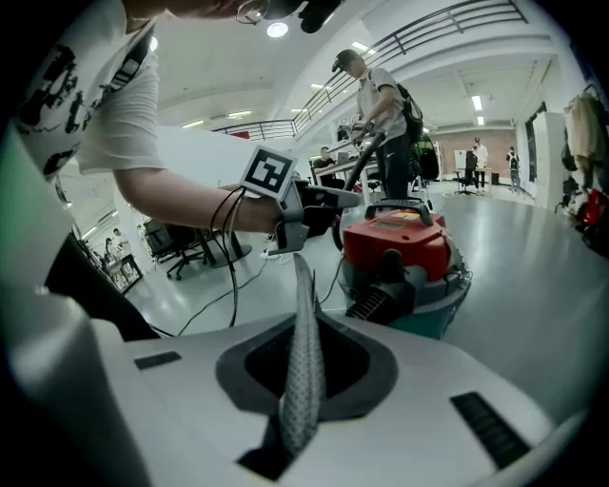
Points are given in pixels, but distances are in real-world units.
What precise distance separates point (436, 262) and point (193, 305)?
139.0 centimetres

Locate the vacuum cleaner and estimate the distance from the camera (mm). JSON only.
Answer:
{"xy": [399, 239], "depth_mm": 205}

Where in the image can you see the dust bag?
(302, 381)

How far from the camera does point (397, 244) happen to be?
0.201 m

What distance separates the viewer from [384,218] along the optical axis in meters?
0.315

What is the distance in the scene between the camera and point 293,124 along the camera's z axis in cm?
556.2

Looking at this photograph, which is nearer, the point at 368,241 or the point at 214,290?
the point at 368,241

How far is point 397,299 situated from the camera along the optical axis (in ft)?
0.562

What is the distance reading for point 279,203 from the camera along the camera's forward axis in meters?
0.200

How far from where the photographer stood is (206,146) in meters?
2.784

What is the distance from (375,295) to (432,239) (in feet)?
0.459

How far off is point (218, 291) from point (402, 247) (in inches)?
49.21

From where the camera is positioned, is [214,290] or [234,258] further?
[234,258]

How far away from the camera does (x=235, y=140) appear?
3.333 meters

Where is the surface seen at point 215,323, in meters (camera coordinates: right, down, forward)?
(-0.562, 0.491, 0.704)

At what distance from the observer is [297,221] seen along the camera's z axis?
224 millimetres

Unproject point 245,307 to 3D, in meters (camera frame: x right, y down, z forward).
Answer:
(-0.389, 0.403, 0.797)

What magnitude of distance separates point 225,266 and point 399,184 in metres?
1.746

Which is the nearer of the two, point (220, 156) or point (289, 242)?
point (289, 242)
